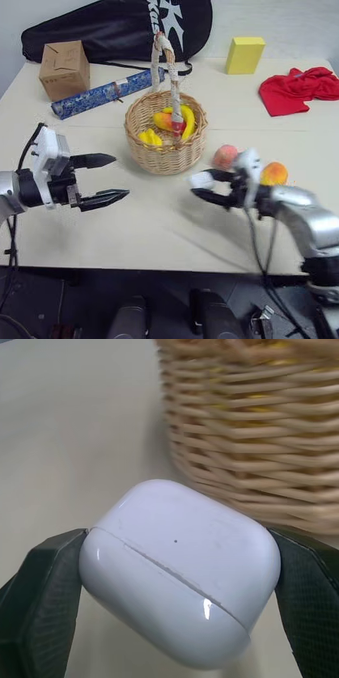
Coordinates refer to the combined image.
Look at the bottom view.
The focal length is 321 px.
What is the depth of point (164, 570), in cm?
7.8
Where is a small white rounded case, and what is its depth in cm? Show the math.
Position in the image: (182, 570)
Endpoints: (92, 529), (260, 613)
Span in pixels = √((260 − 92)² + (613 − 529)²) = 188 px
Actual span ≈ 4.9 cm
Depth = focal length × actual span ÷ span in pixels = 321 × 4.9 ÷ 188 = 8.4 cm
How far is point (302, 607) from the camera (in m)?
0.074
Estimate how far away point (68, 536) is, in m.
0.083
